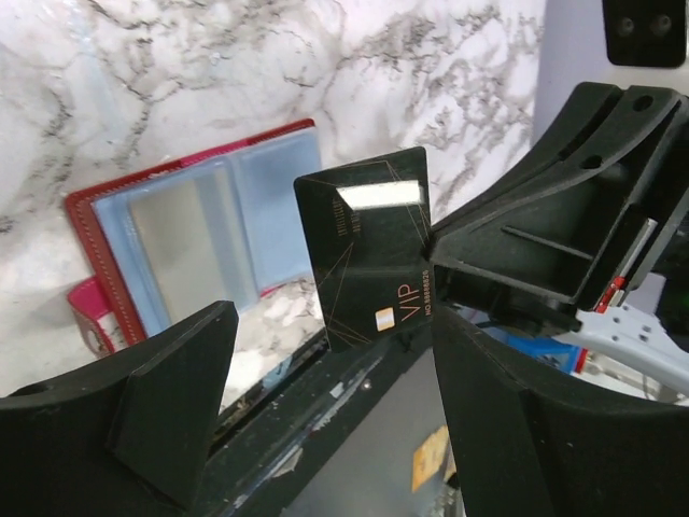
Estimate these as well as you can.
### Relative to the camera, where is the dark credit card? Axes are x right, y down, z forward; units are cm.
(0.7, -2.0, 16.4)

